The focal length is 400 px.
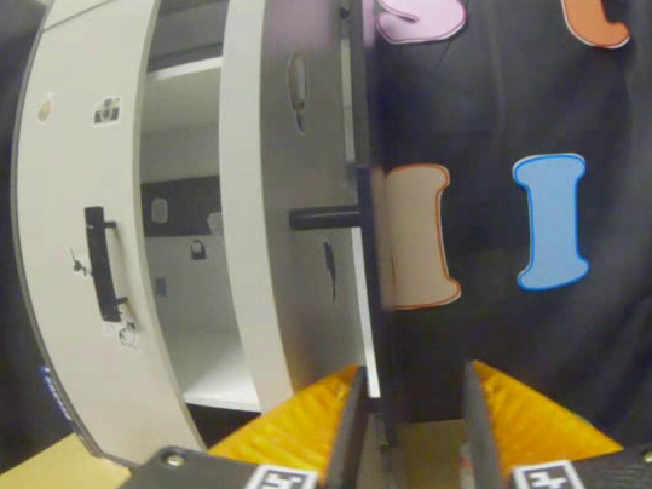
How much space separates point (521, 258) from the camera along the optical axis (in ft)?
2.276

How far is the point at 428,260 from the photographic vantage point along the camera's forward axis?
2.382 feet

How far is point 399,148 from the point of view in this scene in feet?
2.316

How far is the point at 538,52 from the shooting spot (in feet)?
1.985

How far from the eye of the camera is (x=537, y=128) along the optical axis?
0.638 meters

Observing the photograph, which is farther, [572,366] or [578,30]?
[572,366]

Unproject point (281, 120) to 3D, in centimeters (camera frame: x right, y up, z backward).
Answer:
(-2.1, 6.1, -16.2)

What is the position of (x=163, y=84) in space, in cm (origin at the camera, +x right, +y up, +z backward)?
(-22.6, 22.6, -44.1)

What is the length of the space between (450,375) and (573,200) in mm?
505

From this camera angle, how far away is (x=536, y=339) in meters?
0.723

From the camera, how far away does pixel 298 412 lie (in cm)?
11.6

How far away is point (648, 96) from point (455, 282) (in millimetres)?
635

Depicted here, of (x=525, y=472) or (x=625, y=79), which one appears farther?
(x=625, y=79)

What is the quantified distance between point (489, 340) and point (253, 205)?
0.750 m

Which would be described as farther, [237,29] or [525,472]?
[237,29]

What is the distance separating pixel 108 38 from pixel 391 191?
57.2cm

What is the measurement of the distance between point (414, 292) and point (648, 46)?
828 millimetres

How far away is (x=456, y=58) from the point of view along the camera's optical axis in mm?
650

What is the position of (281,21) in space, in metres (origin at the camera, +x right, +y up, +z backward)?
(-0.027, 0.115, -0.152)

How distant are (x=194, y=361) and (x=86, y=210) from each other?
1.107 feet

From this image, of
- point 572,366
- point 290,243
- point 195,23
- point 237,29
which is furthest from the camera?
point 572,366

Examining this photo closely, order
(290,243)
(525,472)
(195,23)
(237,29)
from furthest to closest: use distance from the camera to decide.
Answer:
(195,23)
(290,243)
(237,29)
(525,472)

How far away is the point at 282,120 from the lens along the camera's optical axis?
16.4 centimetres
